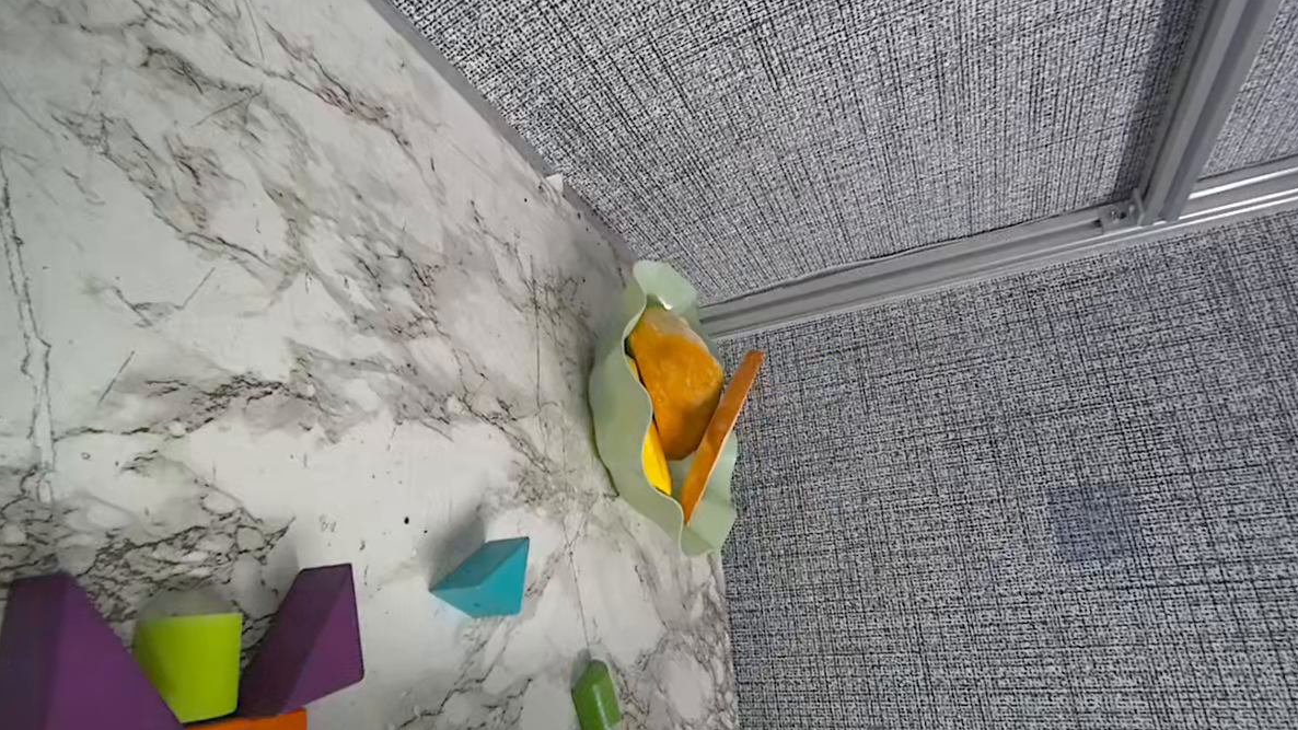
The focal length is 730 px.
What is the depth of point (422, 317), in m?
0.39
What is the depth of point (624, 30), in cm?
49.9
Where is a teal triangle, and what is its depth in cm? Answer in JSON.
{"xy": [484, 587], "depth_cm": 36.0}
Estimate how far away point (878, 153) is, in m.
0.64
